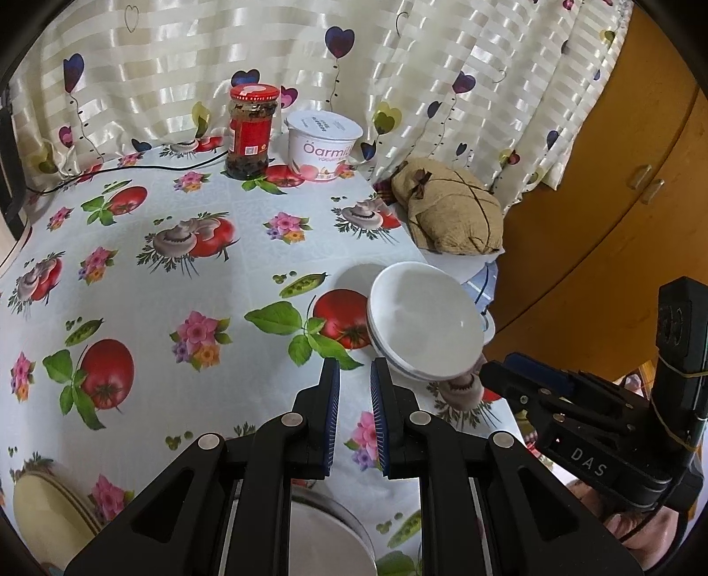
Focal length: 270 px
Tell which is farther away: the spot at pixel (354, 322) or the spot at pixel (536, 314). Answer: The spot at pixel (536, 314)
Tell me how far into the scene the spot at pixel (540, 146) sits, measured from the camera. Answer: 526 millimeters
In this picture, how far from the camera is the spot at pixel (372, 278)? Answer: 305 millimeters
